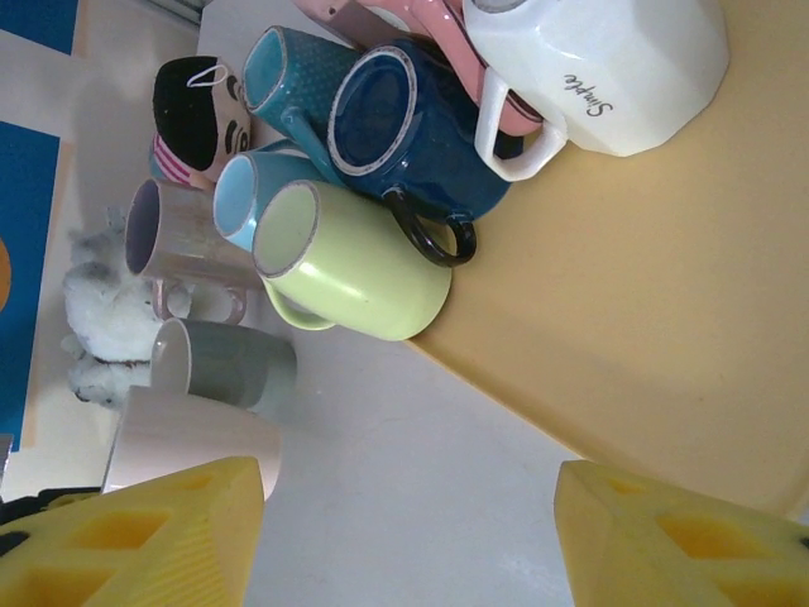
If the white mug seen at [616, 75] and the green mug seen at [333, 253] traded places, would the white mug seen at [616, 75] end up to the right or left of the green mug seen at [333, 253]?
left
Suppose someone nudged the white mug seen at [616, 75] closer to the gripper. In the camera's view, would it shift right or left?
left
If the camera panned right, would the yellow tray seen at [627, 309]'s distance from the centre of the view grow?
no
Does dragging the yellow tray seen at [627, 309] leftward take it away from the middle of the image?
no
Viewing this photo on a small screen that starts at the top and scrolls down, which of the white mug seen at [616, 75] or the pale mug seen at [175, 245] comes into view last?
the pale mug
